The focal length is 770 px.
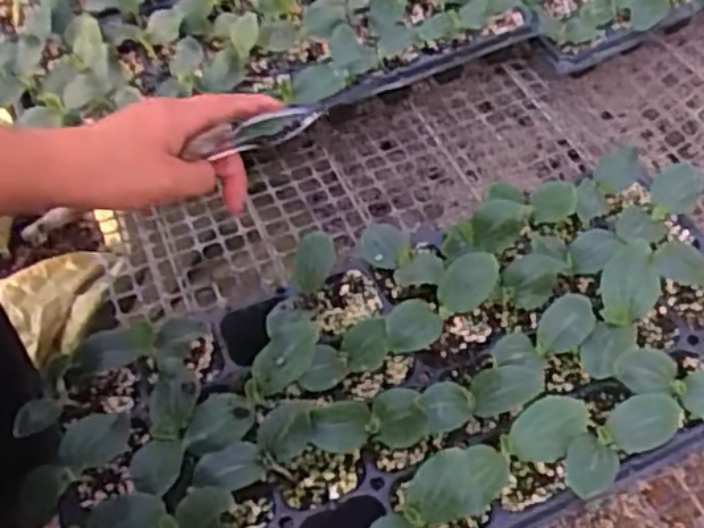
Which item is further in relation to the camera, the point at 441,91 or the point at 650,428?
the point at 441,91

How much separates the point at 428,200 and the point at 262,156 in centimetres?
16.6

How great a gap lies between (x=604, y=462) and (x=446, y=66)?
448mm

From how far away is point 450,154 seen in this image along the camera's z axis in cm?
73.0

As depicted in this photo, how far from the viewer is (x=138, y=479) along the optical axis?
0.487 m

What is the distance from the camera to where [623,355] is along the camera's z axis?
0.474 metres

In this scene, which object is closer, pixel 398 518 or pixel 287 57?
pixel 398 518

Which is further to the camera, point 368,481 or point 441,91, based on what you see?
point 441,91

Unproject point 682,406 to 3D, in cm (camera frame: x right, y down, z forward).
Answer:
(21.7, 9.4, 47.7)

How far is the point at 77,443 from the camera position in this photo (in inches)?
20.14

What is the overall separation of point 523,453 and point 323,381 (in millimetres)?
141

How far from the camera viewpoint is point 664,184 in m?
0.581

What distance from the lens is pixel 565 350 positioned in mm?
500

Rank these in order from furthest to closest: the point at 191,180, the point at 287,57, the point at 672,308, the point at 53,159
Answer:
the point at 287,57 > the point at 672,308 > the point at 191,180 > the point at 53,159

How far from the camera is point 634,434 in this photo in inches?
17.96

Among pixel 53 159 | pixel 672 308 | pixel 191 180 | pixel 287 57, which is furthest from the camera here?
pixel 287 57

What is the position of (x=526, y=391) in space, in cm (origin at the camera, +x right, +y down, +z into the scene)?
(11.1, 8.1, 47.5)

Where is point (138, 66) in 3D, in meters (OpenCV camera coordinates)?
(-0.203, -0.190, 0.805)

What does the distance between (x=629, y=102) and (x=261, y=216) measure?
398mm

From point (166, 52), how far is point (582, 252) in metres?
0.467

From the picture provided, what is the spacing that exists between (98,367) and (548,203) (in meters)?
0.347

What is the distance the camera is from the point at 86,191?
44.6 centimetres

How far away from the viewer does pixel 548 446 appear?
456 mm
